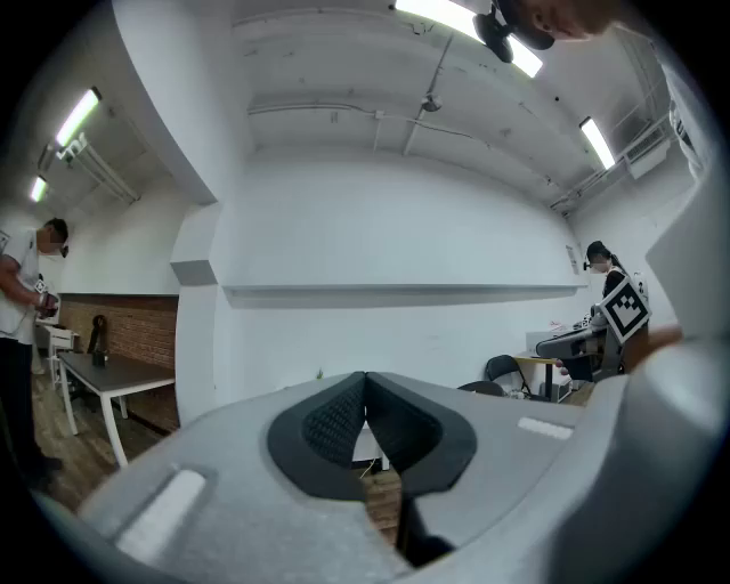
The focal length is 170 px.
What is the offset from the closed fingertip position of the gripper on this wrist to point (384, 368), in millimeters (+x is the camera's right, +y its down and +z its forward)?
(153, 576, 1180)

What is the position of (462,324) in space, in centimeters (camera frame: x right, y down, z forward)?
(93.1, 33.0, 149.3)

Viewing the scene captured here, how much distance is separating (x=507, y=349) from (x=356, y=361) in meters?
1.639

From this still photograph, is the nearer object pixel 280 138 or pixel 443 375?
pixel 443 375

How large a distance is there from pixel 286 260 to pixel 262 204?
24.94 inches

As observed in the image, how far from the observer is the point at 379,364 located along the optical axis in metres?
1.292

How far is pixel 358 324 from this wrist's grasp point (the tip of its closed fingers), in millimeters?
1258

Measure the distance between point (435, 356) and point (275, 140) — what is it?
9.245ft

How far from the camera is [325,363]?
1.234m

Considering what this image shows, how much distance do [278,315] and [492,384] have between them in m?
1.777

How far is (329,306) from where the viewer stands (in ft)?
4.423

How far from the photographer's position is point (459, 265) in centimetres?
145.2

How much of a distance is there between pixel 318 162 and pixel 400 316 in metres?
1.748

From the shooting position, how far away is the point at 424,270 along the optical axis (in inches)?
54.08

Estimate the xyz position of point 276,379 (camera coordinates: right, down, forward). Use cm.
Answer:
(-67.0, 68.3, 114.3)

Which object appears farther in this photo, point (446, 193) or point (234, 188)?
point (446, 193)

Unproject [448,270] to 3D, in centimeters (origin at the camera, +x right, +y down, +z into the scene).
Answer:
(73.8, -16.7, 141.5)

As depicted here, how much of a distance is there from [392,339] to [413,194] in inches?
56.12

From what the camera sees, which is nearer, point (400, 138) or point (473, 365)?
point (473, 365)

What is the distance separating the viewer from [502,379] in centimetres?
139.4

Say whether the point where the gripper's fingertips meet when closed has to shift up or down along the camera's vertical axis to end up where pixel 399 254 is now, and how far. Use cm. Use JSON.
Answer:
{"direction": "up", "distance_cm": 34.0}

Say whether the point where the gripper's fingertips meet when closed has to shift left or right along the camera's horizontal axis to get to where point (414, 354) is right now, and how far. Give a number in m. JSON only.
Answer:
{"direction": "right", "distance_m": 0.409}

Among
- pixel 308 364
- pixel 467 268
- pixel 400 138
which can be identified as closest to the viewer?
pixel 308 364

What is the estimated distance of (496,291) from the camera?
1666 millimetres

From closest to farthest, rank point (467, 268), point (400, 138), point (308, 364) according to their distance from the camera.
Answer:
point (308, 364)
point (467, 268)
point (400, 138)

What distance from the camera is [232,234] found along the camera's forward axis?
1.196 metres

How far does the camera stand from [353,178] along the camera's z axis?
5.006 feet
